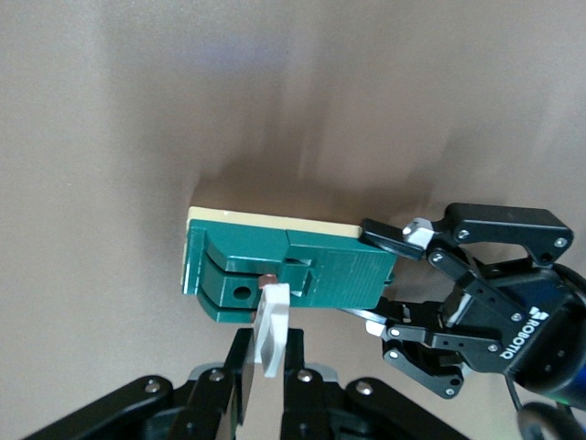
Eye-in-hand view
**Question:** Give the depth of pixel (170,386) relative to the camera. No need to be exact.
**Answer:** It's roughly 113 millimetres from the lens.

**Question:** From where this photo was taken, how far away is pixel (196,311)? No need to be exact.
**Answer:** Maybe 229 millimetres.

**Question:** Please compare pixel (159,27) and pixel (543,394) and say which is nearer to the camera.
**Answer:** Pixel (159,27) is closer.

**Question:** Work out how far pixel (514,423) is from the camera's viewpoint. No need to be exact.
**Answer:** About 372 millimetres.

